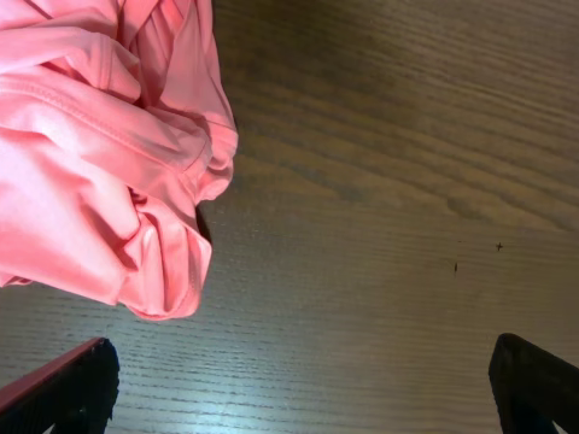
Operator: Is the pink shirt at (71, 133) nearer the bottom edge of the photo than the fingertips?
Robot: No.
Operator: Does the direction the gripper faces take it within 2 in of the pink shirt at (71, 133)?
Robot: No.
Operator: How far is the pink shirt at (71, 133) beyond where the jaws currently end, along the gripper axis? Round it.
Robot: 10 cm.
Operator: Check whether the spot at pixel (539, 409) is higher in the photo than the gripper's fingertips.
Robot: No.
